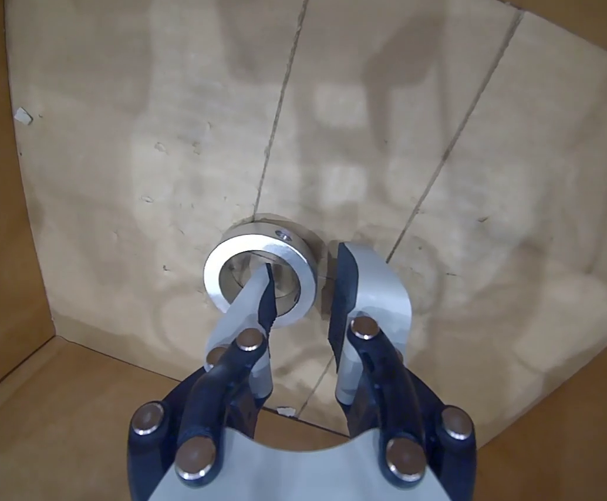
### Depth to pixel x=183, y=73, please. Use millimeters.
Approx. 108mm

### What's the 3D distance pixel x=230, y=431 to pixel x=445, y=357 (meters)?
Approx. 0.127m

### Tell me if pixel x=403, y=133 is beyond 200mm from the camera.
No

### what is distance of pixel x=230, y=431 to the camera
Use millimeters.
Approx. 64mm

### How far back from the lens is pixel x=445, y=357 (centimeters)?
Approx. 14.9cm

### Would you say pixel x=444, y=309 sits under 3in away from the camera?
No

